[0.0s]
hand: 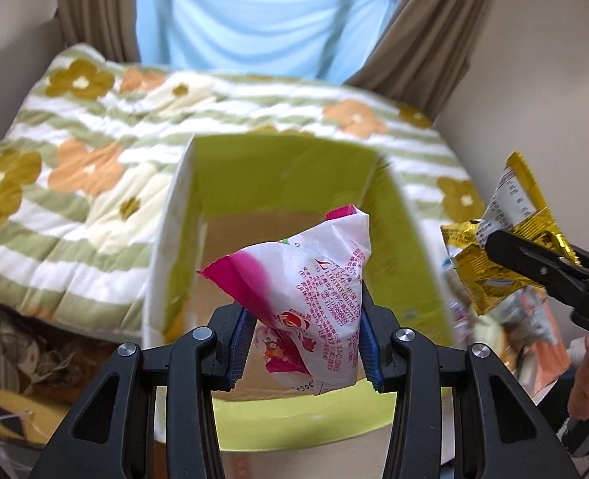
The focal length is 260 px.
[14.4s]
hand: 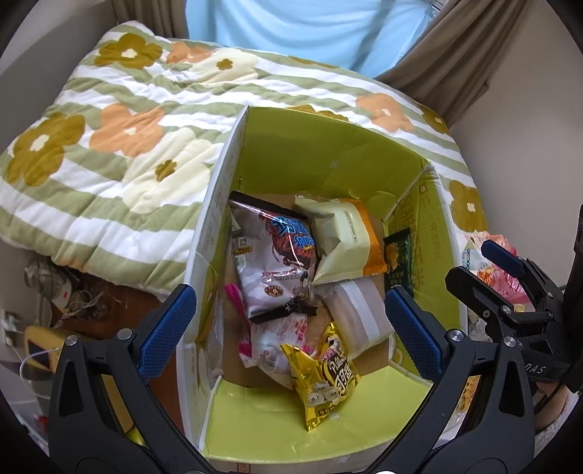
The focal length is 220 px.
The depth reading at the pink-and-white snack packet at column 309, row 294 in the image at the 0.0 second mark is 8.9 cm.
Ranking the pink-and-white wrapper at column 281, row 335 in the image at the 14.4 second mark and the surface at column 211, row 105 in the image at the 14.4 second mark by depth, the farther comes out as the surface at column 211, row 105 in the image at the 14.4 second mark.
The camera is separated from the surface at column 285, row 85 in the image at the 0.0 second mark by 101.1 cm.
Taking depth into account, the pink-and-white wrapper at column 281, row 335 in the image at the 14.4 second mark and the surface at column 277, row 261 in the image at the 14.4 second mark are 7.1 cm apart.
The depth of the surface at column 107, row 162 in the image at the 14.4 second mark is 44.7 cm.
